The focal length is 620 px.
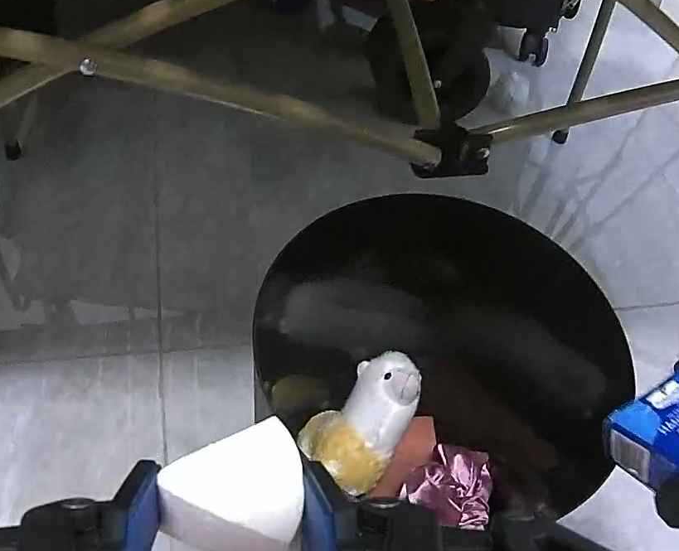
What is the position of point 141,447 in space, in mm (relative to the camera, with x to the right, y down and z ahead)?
(-181, 159, 536)

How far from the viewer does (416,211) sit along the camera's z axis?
1.306ft

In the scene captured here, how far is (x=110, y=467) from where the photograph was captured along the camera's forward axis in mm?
518

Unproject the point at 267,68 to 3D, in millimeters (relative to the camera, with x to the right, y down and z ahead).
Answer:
(-107, -335, 957)

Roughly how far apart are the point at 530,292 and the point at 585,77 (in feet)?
1.883

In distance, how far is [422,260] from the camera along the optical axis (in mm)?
437

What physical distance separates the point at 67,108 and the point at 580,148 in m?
0.804

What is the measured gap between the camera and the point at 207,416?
1.862 ft

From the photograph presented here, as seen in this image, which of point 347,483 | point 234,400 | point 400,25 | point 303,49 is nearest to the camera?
point 400,25

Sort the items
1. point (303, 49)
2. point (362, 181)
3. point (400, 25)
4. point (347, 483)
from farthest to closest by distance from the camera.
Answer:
point (303, 49), point (362, 181), point (347, 483), point (400, 25)

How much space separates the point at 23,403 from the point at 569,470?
494 mm

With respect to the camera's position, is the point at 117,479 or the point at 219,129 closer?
the point at 117,479

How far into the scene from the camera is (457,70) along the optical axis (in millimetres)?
821

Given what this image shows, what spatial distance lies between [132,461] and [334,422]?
7.72 inches

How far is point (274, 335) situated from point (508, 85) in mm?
726

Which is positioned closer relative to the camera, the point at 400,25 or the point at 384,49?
the point at 400,25

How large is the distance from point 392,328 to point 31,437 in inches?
13.91

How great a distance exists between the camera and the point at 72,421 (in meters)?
0.541

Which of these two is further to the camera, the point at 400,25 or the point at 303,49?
the point at 303,49

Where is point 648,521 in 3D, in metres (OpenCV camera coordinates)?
(0.335, 0.244, 0.555)

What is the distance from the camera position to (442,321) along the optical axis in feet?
1.580

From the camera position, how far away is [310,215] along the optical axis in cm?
75.5

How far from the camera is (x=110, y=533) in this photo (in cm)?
9.2
